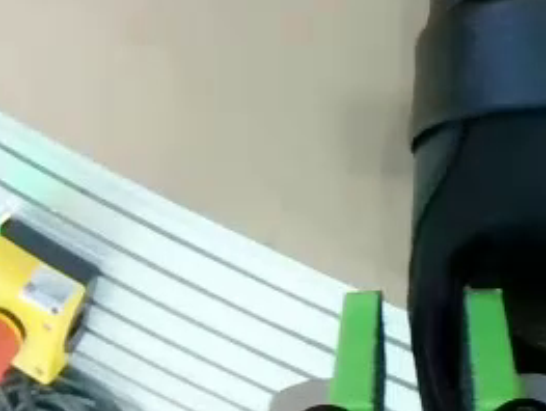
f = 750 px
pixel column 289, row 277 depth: 46.4 centimeters.
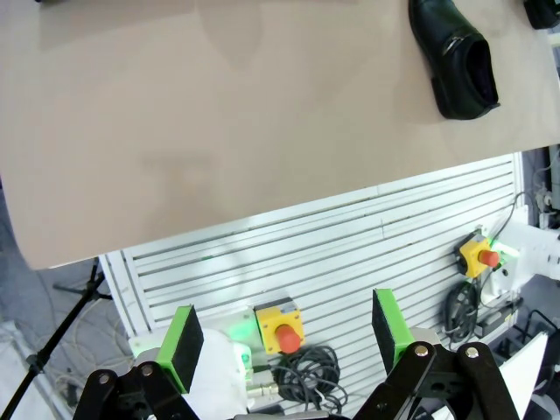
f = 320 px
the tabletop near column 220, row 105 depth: 37.1 centimeters.
